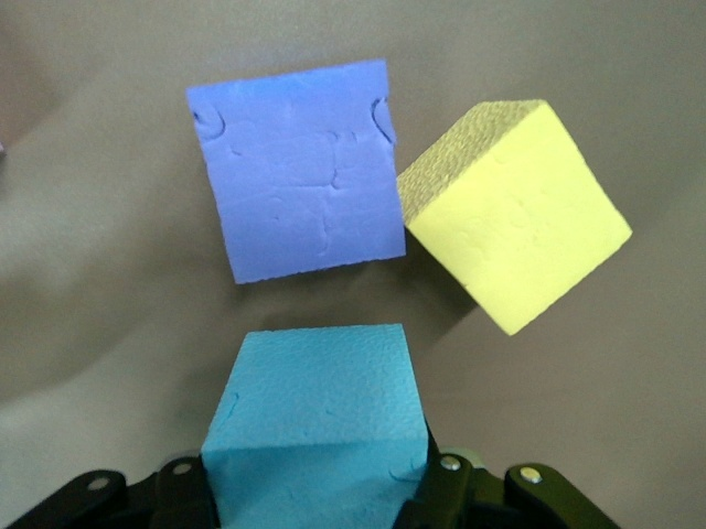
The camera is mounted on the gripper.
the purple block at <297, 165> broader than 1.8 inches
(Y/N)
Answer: Y
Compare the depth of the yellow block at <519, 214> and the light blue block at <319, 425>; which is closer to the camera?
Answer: the light blue block
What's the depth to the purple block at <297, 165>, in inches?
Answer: 5.1 inches
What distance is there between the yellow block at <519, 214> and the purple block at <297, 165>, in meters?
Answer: 0.076 meters
